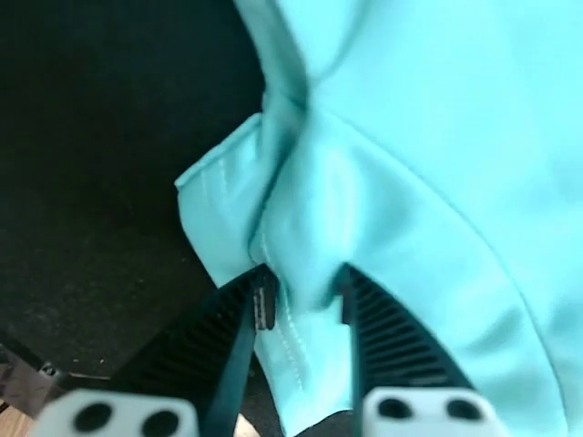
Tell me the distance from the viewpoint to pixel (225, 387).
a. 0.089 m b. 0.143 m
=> a. 0.089 m
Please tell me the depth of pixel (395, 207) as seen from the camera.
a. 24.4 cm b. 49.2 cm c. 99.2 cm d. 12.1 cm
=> d. 12.1 cm
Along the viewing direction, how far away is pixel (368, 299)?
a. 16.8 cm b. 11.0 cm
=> b. 11.0 cm
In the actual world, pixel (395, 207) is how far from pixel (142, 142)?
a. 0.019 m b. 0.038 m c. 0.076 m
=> c. 0.076 m
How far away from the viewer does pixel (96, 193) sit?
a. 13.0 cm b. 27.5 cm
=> a. 13.0 cm
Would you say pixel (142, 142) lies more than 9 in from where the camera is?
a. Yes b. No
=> b. No
